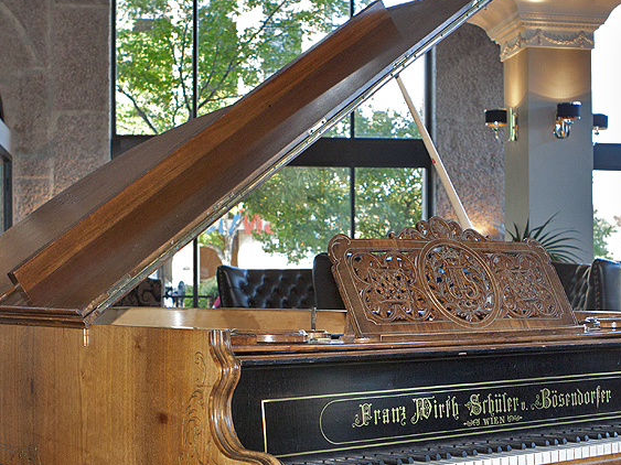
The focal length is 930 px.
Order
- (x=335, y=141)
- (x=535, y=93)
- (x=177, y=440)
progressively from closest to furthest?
(x=177, y=440) → (x=535, y=93) → (x=335, y=141)

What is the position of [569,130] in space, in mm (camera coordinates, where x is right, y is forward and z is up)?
(2256, 8002, 891)

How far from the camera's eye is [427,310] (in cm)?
206

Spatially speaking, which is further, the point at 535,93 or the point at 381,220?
the point at 381,220

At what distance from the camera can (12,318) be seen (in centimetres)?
226

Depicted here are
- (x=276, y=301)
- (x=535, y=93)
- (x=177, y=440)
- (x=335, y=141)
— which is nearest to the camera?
(x=177, y=440)

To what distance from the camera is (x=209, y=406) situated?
1690mm

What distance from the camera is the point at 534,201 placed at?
7957 mm

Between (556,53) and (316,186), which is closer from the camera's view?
(556,53)

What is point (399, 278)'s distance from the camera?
2.07m

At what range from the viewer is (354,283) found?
6.59 ft

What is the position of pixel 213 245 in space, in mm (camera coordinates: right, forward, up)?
(-1159, 11312, -157)

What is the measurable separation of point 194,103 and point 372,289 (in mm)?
9515

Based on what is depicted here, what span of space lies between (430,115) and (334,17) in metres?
1.68

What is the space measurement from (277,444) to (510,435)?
61cm

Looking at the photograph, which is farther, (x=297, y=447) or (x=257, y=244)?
(x=257, y=244)

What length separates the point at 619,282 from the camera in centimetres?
612

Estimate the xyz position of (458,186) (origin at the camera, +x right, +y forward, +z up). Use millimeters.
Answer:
(1799, 11255, 558)

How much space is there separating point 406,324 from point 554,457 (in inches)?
17.6

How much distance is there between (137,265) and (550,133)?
6633mm

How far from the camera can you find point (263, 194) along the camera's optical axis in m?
11.4

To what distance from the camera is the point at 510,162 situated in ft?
27.9

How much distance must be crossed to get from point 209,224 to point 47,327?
434 mm
